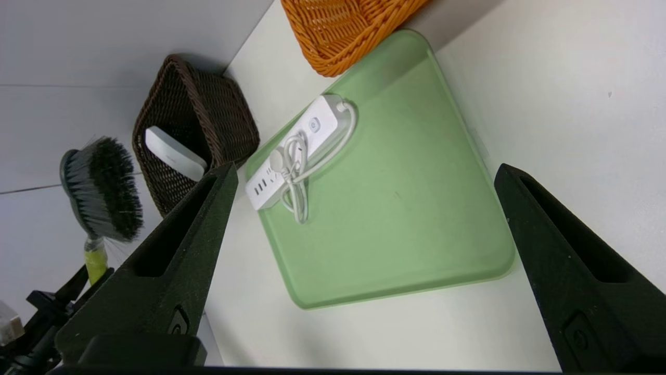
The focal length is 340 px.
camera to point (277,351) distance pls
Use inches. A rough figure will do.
It's 26 in away.
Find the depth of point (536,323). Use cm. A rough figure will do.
31 cm, roughly.
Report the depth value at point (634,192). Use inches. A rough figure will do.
Maybe 10 in.
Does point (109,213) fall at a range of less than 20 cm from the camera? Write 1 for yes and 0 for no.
0
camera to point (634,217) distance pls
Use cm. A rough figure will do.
Close to 25 cm.
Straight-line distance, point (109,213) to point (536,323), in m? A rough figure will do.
~0.49 m
